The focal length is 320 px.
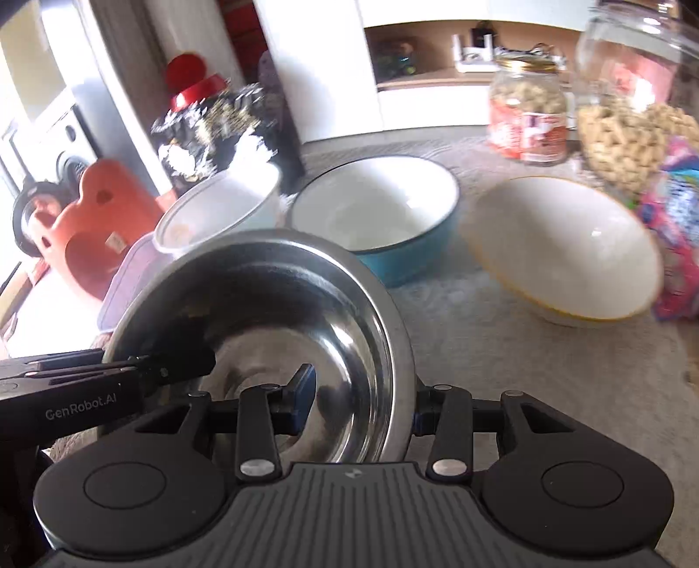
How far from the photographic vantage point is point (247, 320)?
174 millimetres

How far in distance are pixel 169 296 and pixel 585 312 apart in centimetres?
29.7

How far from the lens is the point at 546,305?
158 millimetres

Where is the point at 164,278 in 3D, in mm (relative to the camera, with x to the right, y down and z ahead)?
(-100, -8, 152)

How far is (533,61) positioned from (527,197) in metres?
0.236

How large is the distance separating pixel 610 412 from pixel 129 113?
5.579ft

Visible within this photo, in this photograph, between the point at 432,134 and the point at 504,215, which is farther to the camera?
the point at 432,134

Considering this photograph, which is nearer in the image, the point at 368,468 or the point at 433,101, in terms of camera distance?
the point at 368,468

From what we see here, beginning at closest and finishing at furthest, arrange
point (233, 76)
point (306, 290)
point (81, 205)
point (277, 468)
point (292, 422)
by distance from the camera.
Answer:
point (277, 468), point (292, 422), point (306, 290), point (81, 205), point (233, 76)

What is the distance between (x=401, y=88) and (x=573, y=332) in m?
1.510

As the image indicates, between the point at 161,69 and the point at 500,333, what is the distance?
1777 mm

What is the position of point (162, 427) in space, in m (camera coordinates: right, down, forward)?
(-0.051, 0.035, 0.071)

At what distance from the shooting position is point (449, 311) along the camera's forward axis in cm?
25.5

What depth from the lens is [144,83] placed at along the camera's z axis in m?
1.025

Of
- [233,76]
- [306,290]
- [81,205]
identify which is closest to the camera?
[306,290]

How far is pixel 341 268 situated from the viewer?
0.137 meters

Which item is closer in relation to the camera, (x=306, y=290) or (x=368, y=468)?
(x=368, y=468)

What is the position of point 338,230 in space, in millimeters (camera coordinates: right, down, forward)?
(-14, -59, 296)

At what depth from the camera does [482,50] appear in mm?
1299

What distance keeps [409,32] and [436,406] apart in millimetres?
1849

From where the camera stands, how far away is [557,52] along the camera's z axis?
1.167 metres

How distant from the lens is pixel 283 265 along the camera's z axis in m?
0.155

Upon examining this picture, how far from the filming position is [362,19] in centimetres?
107.4
